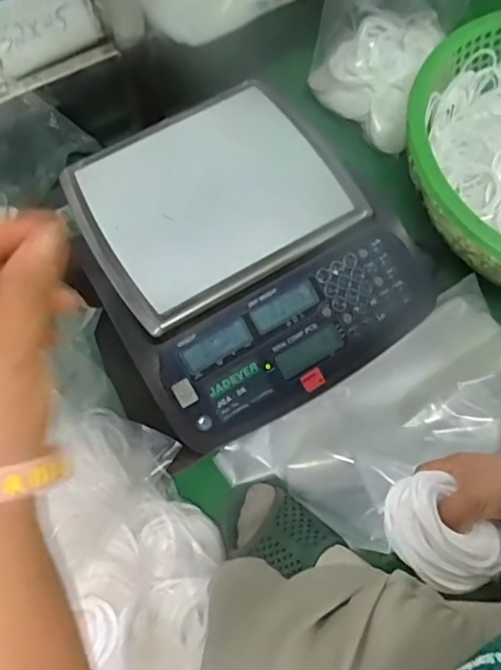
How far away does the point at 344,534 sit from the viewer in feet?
1.82

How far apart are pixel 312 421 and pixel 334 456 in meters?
0.05

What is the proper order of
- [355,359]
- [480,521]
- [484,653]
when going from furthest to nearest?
[355,359]
[480,521]
[484,653]

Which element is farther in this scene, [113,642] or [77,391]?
[77,391]

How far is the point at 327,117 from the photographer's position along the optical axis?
0.80 metres

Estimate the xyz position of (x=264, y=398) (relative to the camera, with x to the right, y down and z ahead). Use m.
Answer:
(0.015, 0.068, 0.596)

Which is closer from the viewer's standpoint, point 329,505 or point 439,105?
point 329,505

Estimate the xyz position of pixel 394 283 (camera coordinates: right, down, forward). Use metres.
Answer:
(0.167, -0.059, 0.632)

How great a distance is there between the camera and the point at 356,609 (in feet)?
0.87

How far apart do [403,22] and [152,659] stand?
895 mm

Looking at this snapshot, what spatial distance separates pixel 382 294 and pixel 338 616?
0.42 m

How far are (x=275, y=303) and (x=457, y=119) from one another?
41.6cm

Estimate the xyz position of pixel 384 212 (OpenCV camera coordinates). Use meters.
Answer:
(0.156, -0.143, 0.634)

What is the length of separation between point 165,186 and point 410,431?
1.269 ft

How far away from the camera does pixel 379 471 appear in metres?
0.56

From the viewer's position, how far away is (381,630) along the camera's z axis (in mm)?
246

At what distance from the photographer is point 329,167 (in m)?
0.63

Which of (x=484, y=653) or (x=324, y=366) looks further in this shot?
(x=324, y=366)

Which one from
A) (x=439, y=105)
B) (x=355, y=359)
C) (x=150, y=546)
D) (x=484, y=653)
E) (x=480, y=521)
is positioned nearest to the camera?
(x=484, y=653)

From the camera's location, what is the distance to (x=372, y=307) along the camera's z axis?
24.78 inches

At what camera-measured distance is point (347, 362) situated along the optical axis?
624 mm

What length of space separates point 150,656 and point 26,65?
631mm

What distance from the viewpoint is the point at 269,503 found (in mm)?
603
